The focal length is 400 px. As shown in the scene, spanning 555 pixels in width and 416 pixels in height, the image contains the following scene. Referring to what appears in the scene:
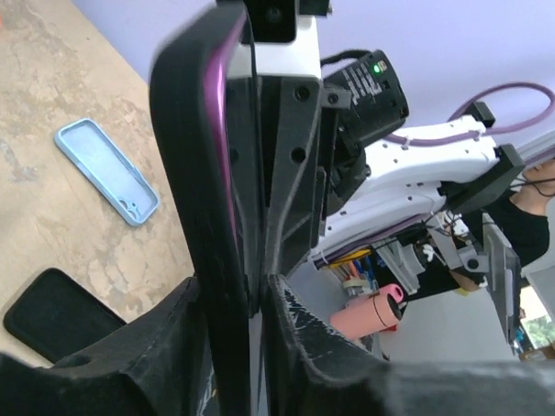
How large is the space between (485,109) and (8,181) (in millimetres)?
524

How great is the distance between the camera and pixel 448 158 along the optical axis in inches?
16.46

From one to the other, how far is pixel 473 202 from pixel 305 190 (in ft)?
1.148

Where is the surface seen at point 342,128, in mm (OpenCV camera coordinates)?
(48, -59, 297)

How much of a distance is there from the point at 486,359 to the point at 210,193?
2.951m

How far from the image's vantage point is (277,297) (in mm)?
113

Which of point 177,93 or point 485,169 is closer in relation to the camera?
point 177,93

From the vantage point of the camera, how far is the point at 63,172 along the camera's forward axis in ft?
1.475

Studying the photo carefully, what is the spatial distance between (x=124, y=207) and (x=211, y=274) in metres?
0.451

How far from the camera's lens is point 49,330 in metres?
0.346

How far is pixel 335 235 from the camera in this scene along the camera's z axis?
0.532m

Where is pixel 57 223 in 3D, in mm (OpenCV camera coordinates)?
(-238, 16, 412)

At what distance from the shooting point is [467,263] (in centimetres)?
88.4

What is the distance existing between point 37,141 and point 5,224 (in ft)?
0.400

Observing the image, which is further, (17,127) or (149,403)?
(17,127)

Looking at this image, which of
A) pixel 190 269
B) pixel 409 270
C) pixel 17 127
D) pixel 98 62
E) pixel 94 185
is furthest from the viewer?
pixel 409 270

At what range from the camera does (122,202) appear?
1.652 ft

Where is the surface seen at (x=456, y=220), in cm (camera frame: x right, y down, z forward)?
(39.5, 2.8, 89.4)

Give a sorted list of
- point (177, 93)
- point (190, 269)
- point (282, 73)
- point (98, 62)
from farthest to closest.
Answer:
point (98, 62) > point (190, 269) > point (282, 73) > point (177, 93)

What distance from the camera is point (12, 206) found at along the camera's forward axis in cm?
37.7

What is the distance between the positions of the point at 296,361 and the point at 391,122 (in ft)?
0.839

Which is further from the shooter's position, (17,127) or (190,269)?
(190,269)

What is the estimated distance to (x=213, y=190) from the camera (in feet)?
0.263
